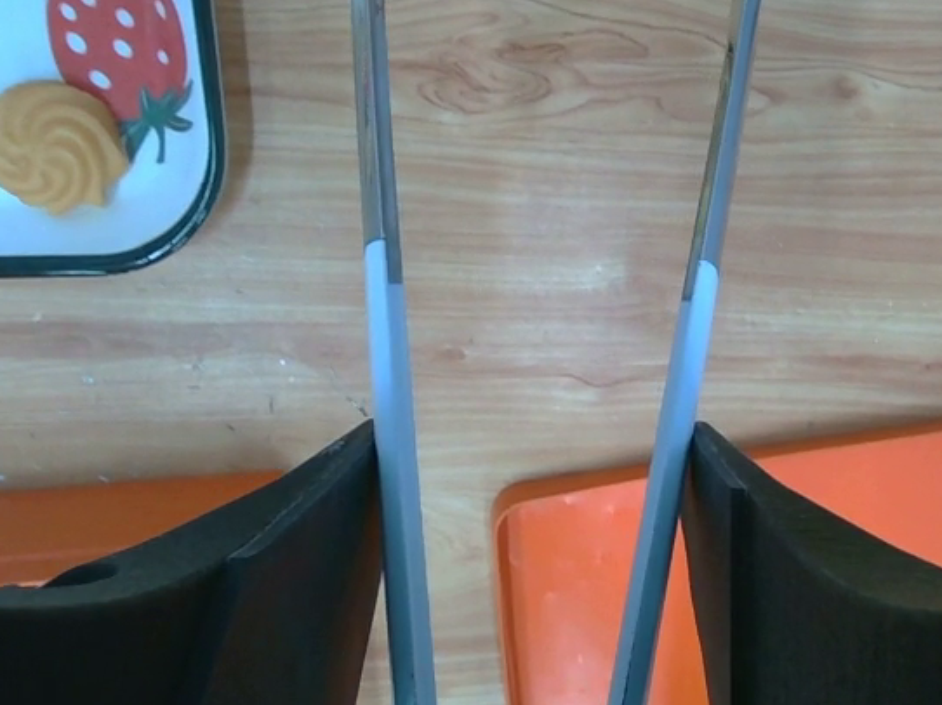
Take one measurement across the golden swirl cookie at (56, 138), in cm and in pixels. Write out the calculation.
Physical size: about 4.0 cm
Edges: (19, 198), (86, 92)
Size in pixels = sqrt((86 - 19)^2 + (198 - 92)^2) = 125 px
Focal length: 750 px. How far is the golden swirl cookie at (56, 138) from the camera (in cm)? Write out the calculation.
Distance from the camera = focal length * physical size / size in pixels = 750 * 4.0 / 125 = 24.0 cm
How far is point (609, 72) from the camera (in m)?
0.270
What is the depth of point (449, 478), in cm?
30.7
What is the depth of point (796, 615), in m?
0.072
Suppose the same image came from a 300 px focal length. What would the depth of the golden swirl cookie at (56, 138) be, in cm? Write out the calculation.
Distance from the camera = focal length * physical size / size in pixels = 300 * 4.0 / 125 = 9.6 cm
